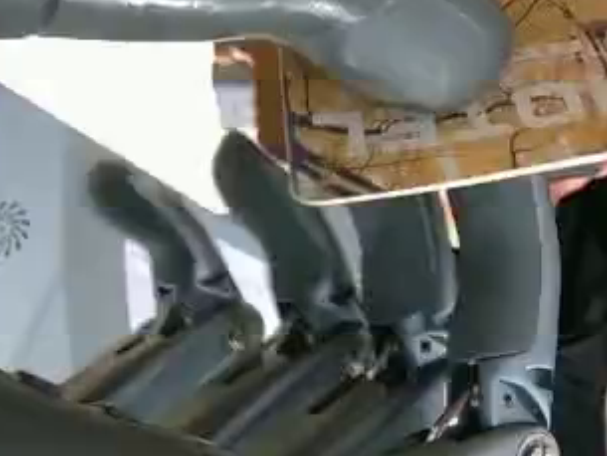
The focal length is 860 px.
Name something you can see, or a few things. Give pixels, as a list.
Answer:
- brown patterned card [516,94]

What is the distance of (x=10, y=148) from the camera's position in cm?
153.5

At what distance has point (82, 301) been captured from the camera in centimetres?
143.8

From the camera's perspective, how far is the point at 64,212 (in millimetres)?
1465

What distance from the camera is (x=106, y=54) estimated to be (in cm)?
43.4

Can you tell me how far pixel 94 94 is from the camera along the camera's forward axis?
468mm

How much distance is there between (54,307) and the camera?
55.37 inches

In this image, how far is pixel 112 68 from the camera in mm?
444
